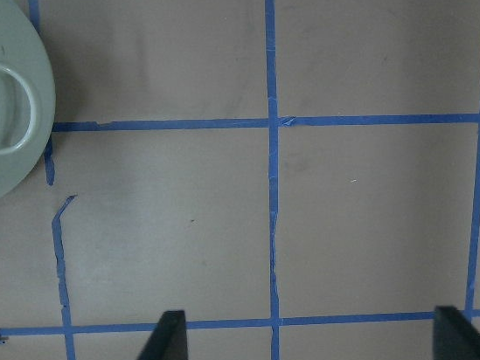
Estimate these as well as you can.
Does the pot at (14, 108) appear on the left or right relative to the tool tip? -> left
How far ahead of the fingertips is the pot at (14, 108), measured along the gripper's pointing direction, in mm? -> 183 millimetres
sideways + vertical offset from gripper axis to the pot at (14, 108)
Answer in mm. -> 230 millimetres left, 93 millimetres up
